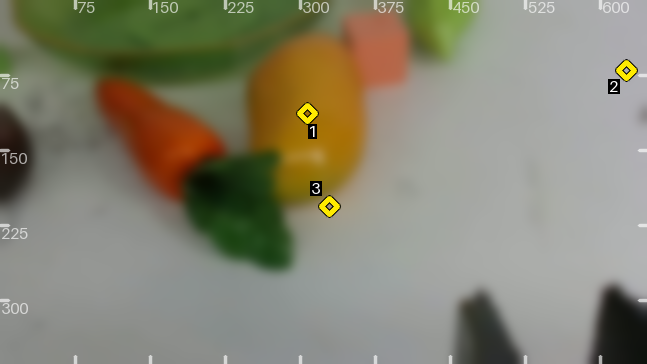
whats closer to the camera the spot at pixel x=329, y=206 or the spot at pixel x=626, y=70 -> spot at pixel x=329, y=206
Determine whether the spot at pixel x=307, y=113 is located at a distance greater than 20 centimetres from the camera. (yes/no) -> yes
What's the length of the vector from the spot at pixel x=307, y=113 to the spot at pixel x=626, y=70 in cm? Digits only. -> 23
